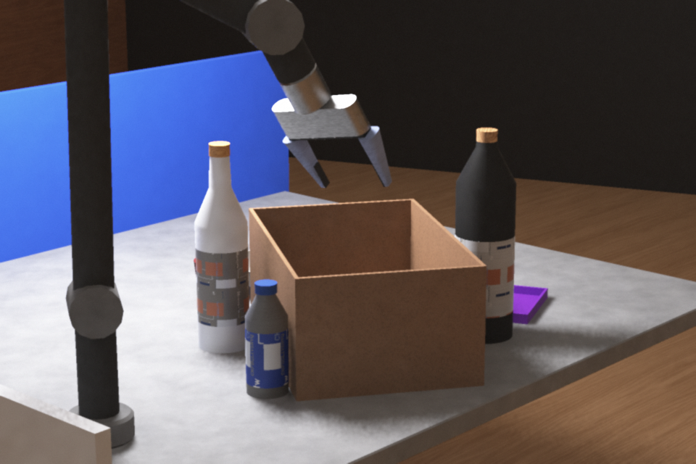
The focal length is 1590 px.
From the camera's point of view, is point [294, 452] or the bottle near [221, 260] farther away? the bottle near [221, 260]
From the camera's point of view, is point [253, 268] or point [439, 201] farther away? point [439, 201]
From the camera's point of view, is point [640, 289] or point [473, 299] farther away? point [640, 289]
From the camera's point of view, is point [689, 369] or point [364, 265] farther away? point [689, 369]
How far is the bottle near [221, 260] to point [689, 369]? Round it. 7 ft
Report the point-to-point distance between point [640, 289] and point [294, 452]. Round it. 3 ft
